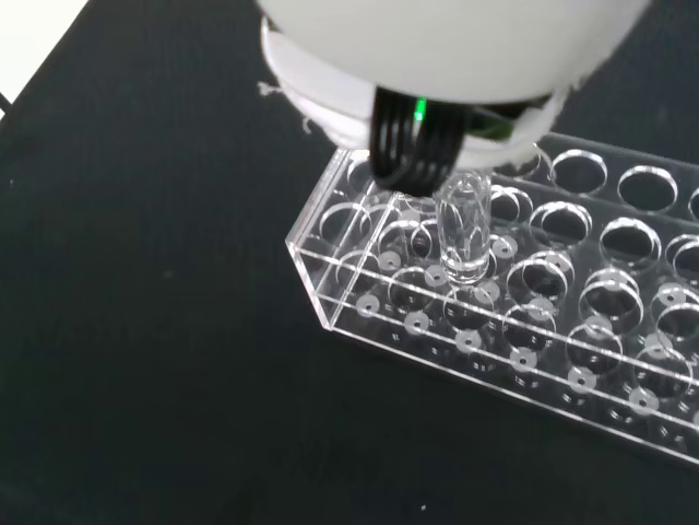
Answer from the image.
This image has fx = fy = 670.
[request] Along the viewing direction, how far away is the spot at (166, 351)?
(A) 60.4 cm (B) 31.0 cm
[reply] (B)
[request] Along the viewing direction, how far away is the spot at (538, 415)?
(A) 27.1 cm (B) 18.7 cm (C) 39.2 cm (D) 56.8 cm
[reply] (A)
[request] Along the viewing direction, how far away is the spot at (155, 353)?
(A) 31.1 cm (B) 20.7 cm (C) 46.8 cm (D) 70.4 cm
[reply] (A)
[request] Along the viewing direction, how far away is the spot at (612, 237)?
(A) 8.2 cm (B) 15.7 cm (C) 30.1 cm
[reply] (C)
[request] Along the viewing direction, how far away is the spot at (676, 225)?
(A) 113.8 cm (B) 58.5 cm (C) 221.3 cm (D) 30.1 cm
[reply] (D)
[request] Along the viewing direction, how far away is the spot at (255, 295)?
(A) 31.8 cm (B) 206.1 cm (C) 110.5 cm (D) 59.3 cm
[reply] (A)
